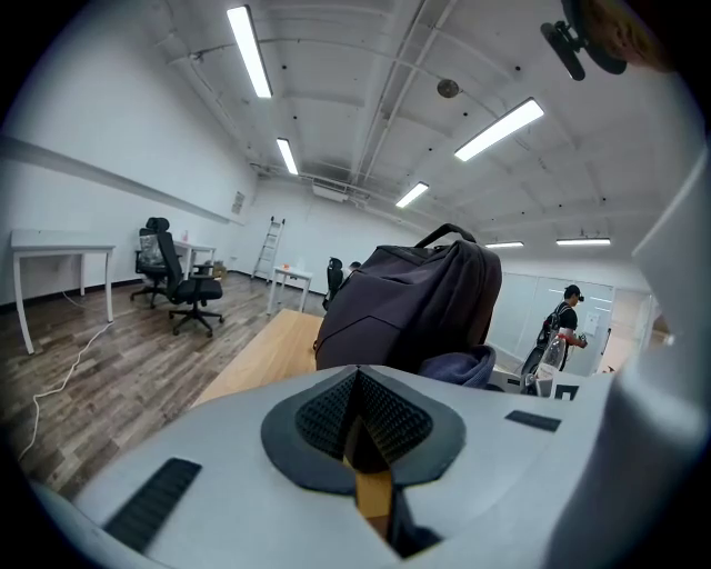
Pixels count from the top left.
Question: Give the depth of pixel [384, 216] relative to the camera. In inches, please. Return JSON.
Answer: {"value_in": 180.1}

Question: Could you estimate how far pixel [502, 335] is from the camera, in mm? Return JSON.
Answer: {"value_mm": 4070}

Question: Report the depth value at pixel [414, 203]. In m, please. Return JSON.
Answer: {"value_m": 4.542}

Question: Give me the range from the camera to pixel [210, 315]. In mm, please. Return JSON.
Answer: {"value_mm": 1660}

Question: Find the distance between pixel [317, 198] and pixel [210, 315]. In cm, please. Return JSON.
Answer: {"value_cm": 411.8}

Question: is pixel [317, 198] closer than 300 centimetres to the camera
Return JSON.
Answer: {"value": false}

